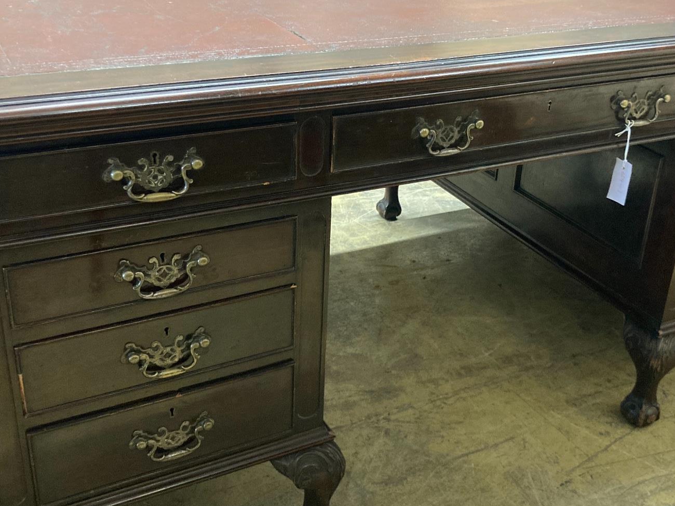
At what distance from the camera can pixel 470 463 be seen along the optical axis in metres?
1.69

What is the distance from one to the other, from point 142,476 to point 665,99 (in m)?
1.02

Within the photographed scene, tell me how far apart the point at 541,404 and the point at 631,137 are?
2.35ft

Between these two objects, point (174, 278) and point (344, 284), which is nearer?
point (174, 278)

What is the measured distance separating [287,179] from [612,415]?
1.06 metres

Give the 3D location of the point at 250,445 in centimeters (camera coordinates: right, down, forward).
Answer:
(-14, 30, 136)

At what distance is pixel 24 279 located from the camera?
1.07 metres

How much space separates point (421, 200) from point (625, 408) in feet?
3.81

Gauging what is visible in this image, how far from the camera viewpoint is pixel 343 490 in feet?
5.33

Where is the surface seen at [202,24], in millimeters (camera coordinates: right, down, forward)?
(-196, -333, 1236)

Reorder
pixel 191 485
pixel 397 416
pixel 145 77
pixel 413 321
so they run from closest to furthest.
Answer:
pixel 145 77, pixel 191 485, pixel 397 416, pixel 413 321

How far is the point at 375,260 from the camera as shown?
2.41 meters

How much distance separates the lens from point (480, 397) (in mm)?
1878

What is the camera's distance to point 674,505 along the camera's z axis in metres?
1.60

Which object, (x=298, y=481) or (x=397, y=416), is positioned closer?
(x=298, y=481)

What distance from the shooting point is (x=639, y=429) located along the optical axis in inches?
70.5

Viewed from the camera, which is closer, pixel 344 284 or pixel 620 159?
pixel 620 159

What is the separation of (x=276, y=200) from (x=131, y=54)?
265mm

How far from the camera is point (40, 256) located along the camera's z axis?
106 centimetres

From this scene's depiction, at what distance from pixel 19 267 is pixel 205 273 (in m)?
0.24

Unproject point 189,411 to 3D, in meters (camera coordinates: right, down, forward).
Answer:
(-0.22, 0.23, 1.28)

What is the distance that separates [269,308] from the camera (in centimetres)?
126

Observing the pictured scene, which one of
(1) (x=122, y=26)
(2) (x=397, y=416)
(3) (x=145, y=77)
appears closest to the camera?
(3) (x=145, y=77)
